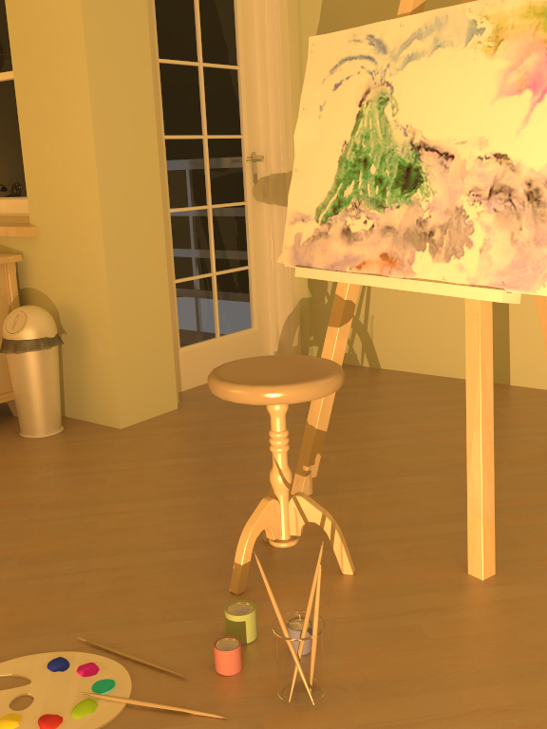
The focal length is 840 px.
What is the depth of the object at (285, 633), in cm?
171.4
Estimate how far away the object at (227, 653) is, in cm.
181.7
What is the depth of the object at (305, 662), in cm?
170.9
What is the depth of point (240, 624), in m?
1.899
